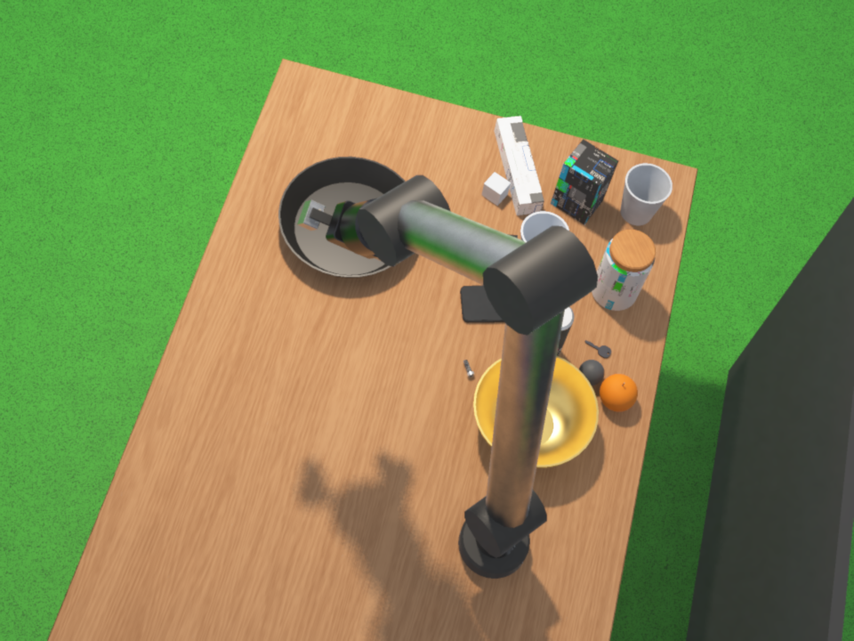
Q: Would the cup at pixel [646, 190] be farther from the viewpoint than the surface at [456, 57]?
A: no
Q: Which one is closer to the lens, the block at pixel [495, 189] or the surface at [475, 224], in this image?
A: surface at [475, 224]
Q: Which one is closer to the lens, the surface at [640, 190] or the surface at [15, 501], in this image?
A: surface at [640, 190]
